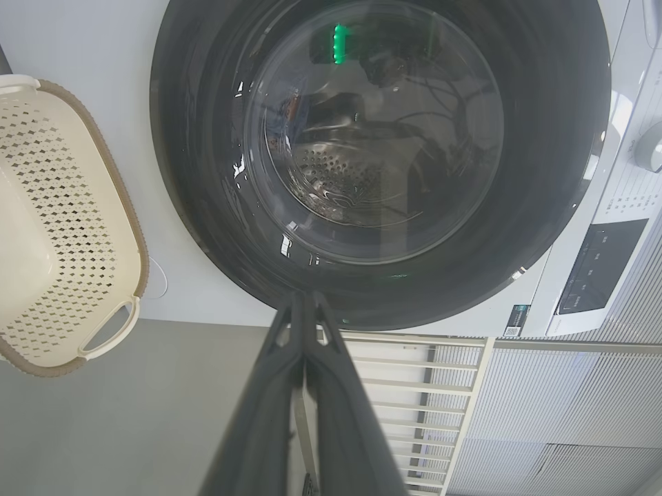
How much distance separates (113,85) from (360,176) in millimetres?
306

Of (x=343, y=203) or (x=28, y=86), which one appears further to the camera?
(x=343, y=203)

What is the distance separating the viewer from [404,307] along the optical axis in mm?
438

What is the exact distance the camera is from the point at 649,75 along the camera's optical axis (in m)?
0.320

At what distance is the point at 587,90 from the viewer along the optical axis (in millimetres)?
295

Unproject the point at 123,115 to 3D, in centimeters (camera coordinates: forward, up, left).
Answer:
(38.1, 15.8, 24.6)

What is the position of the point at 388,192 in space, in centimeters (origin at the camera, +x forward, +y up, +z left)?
(41.5, 6.7, -7.0)

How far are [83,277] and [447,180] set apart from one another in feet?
1.634

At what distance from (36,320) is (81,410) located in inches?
7.57

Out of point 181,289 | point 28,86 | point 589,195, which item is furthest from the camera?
point 181,289

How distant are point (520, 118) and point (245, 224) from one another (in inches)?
12.36

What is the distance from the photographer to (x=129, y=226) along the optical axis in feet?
1.453

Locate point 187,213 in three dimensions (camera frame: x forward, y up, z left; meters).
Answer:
(0.393, 0.040, 0.171)

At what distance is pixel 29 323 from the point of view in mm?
391

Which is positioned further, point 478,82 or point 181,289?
point 181,289

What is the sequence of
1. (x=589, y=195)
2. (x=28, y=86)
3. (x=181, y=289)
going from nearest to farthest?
(x=28, y=86)
(x=589, y=195)
(x=181, y=289)

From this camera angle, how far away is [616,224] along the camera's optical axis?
0.413 meters

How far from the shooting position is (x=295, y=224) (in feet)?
1.471

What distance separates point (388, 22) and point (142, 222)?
0.399 m

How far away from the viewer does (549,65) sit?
29.5cm

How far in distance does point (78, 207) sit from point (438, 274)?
47.3 cm

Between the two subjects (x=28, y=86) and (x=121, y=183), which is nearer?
(x=28, y=86)

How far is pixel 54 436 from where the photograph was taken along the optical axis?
44.7 centimetres
